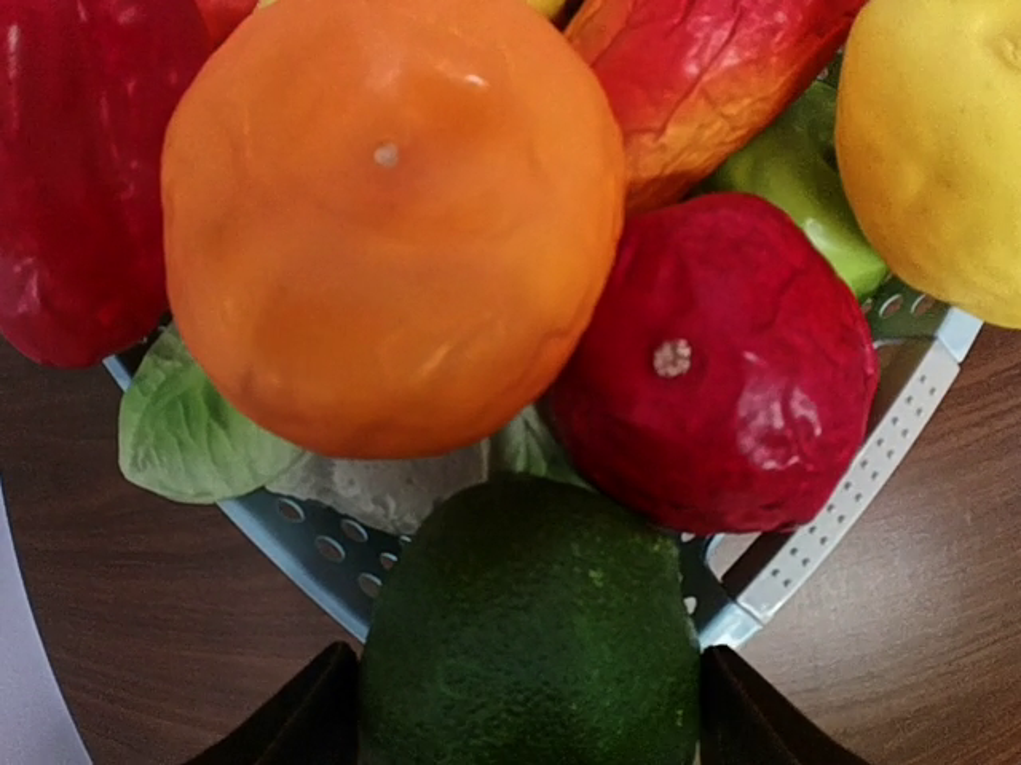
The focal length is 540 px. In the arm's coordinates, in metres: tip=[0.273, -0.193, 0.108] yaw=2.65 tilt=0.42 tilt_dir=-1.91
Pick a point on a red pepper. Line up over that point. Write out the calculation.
Red pepper: pixel (93, 251)
Spot straight below the gripper: (548, 539)
Offset right in the picture ≈ -0.082 m
Offset up in the picture ≈ 0.081 m
Picture right, in the arm's axes = (cos(yaw), sin(yaw)) = (cos(2.65), sin(2.65)) = (-0.882, 0.472)
Picture up, in the arm's axes = (-sin(yaw), cos(yaw)) = (-0.472, -0.882)
Move = offset right · picture right + offset up · picture up = -0.082 · (-0.882, 0.472) + 0.081 · (-0.472, -0.882) = (0.034, -0.110) m
New position = tip + move = (0.273, -0.193) + (0.034, -0.110) = (0.307, -0.303) m
Length of the move = √(0.034² + (-0.110)²) = 0.115 m
Lined up before moving (within 0.02 m)? 0.115 ≥ 0.02, so no
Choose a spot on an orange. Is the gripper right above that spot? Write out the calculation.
Orange: pixel (394, 171)
Spot straight below the gripper: (548, 539)
Offset right in the picture ≈ -0.014 m
Offset up in the picture ≈ 0.080 m
Picture right, in the arm's axes = (cos(yaw), sin(yaw)) = (cos(2.65), sin(2.65)) = (-0.882, 0.472)
Picture up, in the arm's axes = (-sin(yaw), cos(yaw)) = (-0.472, -0.882)
Move = offset right · picture right + offset up · picture up = -0.014 · (-0.882, 0.472) + 0.080 · (-0.472, -0.882) = (-0.025, -0.077) m
New position = tip + move = (0.273, -0.193) + (-0.025, -0.077) = (0.248, -0.270) m
Length of the move = √((-0.025)² + (-0.077)²) = 0.081 m
Lined up (within 0.02 m)? 0.081 ≥ 0.02, so no
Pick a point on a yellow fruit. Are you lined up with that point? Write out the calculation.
Yellow fruit: pixel (930, 75)
Spot straight below the gripper: (548, 539)
Offset right in the picture ≈ 0.065 m
Offset up in the picture ≈ 0.104 m
Picture right, in the arm's axes = (cos(yaw), sin(yaw)) = (cos(2.65), sin(2.65)) = (-0.882, 0.472)
Picture up, in the arm's axes = (-sin(yaw), cos(yaw)) = (-0.472, -0.882)
Move = offset right · picture right + offset up · picture up = 0.065 · (-0.882, 0.472) + 0.104 · (-0.472, -0.882) = (-0.106, -0.061) m
New position = tip + move = (0.273, -0.193) + (-0.106, -0.061) = (0.167, -0.254) m
Length of the move = √((-0.106)² + (-0.061)²) = 0.122 m
Lined up (within 0.02 m)? 0.122 ≥ 0.02, so no
